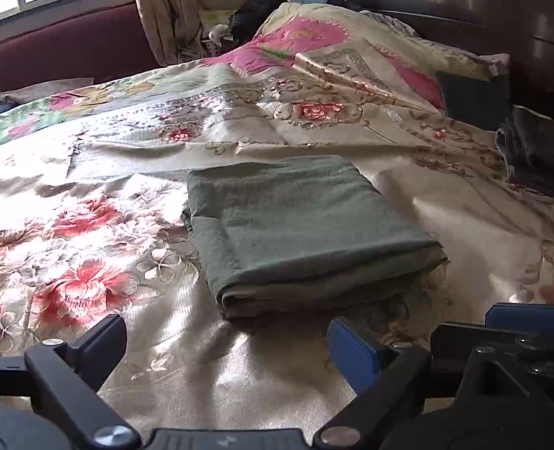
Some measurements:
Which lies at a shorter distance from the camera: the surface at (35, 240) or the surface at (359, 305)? the surface at (359, 305)
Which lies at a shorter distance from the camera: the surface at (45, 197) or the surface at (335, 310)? the surface at (335, 310)
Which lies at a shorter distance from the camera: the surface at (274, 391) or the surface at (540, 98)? the surface at (274, 391)
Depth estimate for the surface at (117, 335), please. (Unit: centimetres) 12.7 centimeters
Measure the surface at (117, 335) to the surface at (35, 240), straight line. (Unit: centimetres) 37.2 centimeters
